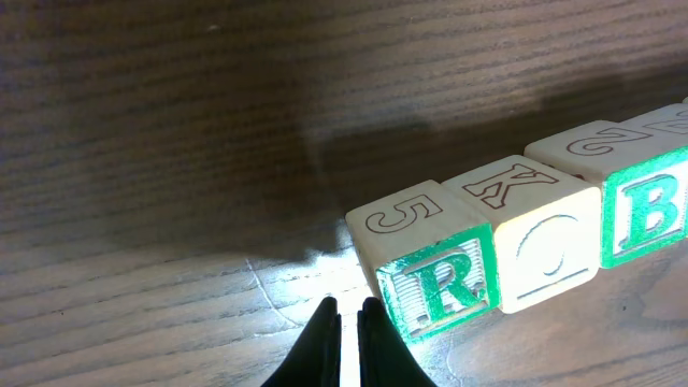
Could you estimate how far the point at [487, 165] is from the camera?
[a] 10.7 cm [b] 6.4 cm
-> [a] 10.7 cm
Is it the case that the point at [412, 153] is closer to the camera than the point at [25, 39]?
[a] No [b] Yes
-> [a] No
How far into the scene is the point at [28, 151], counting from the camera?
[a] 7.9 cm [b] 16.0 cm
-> [a] 7.9 cm
